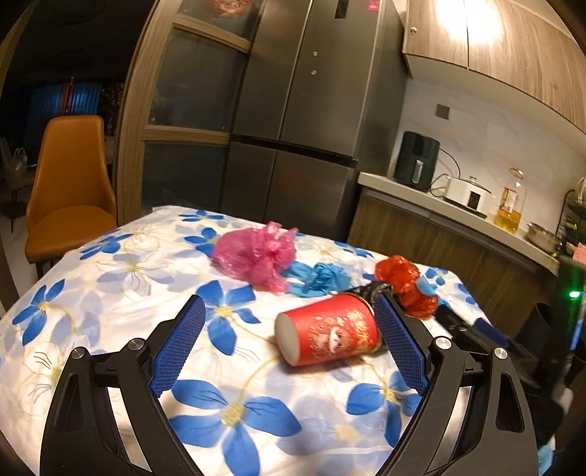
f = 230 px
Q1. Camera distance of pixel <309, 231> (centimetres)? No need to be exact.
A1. 100

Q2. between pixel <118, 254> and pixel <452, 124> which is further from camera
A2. pixel <452, 124>

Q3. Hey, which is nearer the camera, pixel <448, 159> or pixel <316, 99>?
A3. pixel <316, 99>

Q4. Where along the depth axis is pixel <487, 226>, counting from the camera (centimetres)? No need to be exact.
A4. 67

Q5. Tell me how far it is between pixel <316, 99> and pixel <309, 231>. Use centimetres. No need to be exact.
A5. 57

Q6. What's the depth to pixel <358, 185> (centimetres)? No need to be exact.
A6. 96

